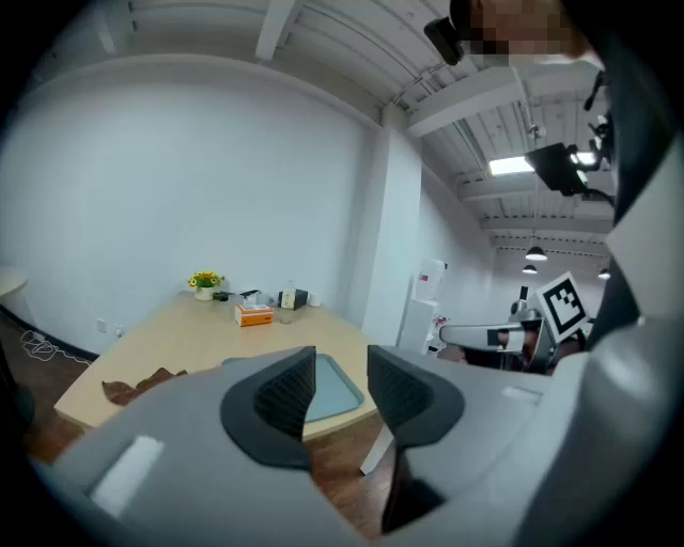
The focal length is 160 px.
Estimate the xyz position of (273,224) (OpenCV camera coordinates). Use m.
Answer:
(-0.511, -0.330, 1.103)

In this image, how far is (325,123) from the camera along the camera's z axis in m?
1.15

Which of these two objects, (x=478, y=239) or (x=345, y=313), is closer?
(x=345, y=313)

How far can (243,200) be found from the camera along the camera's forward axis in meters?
0.96

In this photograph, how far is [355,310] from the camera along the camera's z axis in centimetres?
144.5

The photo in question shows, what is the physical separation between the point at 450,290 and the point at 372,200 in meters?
2.38

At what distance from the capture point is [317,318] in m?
0.88

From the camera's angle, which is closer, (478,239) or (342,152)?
(342,152)

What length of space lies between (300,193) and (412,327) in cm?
175.7

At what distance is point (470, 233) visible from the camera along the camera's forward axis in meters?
2.99

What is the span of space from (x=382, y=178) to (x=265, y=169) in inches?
39.46

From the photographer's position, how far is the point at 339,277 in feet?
4.80

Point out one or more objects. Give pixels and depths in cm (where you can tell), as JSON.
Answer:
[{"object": "tray", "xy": [333, 386], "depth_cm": 38.0}, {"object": "cloth", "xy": [140, 384]}]

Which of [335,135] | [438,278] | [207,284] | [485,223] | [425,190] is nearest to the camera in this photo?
[207,284]

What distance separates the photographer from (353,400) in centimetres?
33.8

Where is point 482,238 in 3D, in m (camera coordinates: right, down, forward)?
(3.759, -0.836, 3.494)

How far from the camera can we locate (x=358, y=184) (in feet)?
4.73

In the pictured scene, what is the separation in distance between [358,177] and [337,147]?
34.5cm
